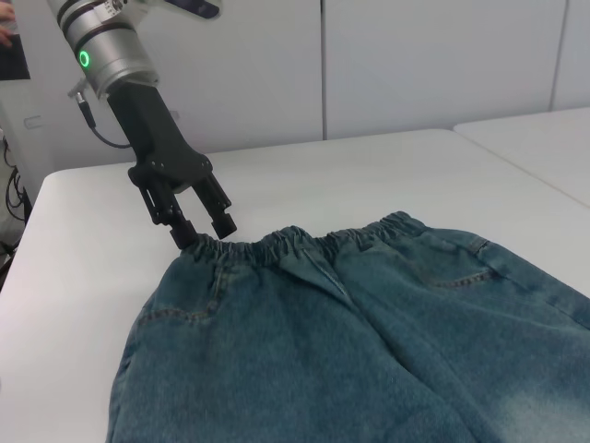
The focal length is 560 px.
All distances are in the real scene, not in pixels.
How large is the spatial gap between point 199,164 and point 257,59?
1.132 feet

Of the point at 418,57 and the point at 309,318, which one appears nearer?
the point at 309,318

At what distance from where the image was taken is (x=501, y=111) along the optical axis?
0.92 meters

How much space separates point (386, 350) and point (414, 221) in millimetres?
197

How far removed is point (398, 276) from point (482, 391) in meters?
0.14

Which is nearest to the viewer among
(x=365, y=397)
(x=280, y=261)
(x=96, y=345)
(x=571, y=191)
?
(x=365, y=397)

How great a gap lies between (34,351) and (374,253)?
29.3 cm

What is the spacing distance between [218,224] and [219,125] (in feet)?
1.10

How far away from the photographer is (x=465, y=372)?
37.8 centimetres

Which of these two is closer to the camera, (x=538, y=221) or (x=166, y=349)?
(x=166, y=349)

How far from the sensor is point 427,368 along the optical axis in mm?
380

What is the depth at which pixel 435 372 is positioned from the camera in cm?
37.7

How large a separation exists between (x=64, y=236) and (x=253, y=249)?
21.7 cm

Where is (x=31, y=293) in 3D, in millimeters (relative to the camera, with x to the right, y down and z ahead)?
(-240, 63, 503)

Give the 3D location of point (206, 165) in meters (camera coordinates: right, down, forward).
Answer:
(-0.086, -0.052, 0.509)

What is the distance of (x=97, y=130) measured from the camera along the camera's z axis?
0.80 metres

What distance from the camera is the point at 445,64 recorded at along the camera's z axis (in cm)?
85.6

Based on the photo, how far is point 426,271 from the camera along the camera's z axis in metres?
0.49

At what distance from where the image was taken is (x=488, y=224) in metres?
0.58

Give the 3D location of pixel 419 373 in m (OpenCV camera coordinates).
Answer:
(0.080, 0.101, 0.377)

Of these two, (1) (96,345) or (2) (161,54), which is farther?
(2) (161,54)

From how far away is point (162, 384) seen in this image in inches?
15.04

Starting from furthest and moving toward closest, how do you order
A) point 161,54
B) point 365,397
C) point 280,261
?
point 161,54 > point 280,261 > point 365,397
